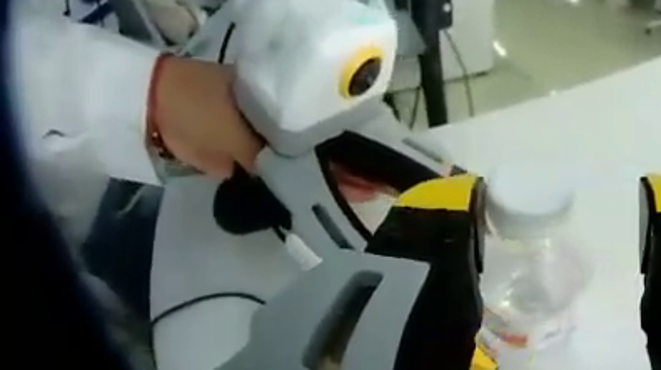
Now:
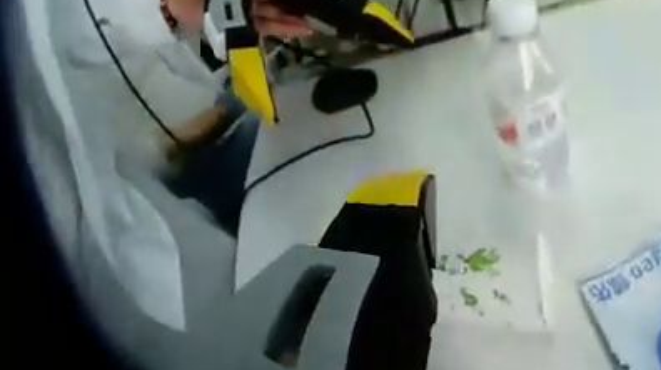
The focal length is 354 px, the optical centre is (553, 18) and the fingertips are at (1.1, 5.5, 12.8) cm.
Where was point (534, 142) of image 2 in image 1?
[546, 341]
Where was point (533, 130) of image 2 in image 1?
[549, 337]
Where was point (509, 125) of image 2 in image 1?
[517, 336]
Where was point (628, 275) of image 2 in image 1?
out of view
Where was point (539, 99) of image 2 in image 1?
[557, 316]
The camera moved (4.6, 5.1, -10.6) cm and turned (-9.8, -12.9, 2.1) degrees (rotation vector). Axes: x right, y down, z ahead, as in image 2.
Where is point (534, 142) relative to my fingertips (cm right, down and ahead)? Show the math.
Match in image 1: (546, 341)
Lens distortion: too large to triangulate
Depth by eye ≈ 25.2 cm
Right of the camera ≈ -1.4 cm
Down from the camera ≈ 9.3 cm
From the fingertips = (right, down, depth) - fingertips = (-1.4, 9.3, 25.2) - (1.1, 5.5, 12.8) = (-2.5, 3.8, 12.4) cm
Would the fingertips close on that exact spot? no
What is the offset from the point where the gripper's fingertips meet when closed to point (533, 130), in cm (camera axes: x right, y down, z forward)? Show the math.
Match in image 1: (549, 337)
Lens distortion: too large to triangulate
Depth by eye ≈ 24.5 cm
Right of the camera ≈ -1.5 cm
Down from the camera ≈ 8.1 cm
From the fingertips = (right, down, depth) - fingertips = (-1.5, 8.1, 24.5) - (1.1, 5.5, 12.8) = (-2.6, 2.6, 11.7) cm
Would the fingertips close on that exact spot? no
